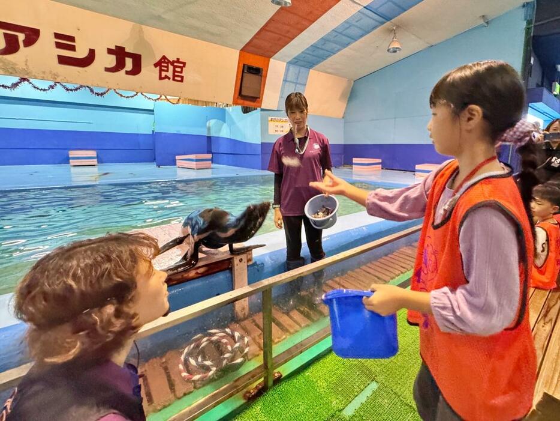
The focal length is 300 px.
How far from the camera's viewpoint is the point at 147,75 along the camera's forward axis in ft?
19.6

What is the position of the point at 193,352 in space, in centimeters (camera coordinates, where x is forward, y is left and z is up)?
(187, 55, -89)

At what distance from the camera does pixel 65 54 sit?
5035 millimetres

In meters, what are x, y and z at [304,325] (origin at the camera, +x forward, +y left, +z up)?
(2.23, -0.18, -0.86)

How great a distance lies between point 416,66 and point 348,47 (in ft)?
10.8

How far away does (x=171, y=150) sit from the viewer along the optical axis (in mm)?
14859

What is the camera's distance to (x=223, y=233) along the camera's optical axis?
2.02m

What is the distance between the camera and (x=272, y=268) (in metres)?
2.80

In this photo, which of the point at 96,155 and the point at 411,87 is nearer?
the point at 411,87

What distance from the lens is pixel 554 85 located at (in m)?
11.6

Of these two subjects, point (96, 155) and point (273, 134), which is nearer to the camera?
point (273, 134)

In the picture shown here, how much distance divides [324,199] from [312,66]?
340 inches

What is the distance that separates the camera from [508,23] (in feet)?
26.0

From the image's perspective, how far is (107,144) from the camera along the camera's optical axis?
14422 mm

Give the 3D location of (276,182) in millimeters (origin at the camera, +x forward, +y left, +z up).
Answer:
(2643, 35, 246)

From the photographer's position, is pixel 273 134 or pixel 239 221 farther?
pixel 273 134

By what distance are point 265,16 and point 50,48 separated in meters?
3.96

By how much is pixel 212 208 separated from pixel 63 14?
516 cm

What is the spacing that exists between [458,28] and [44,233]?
37.1ft

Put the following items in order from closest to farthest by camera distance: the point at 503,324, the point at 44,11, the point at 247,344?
1. the point at 503,324
2. the point at 247,344
3. the point at 44,11

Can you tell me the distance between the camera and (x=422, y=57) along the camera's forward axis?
34.2 feet

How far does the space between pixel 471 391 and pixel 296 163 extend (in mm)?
1929

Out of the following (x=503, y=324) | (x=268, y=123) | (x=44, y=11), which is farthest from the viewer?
(x=268, y=123)
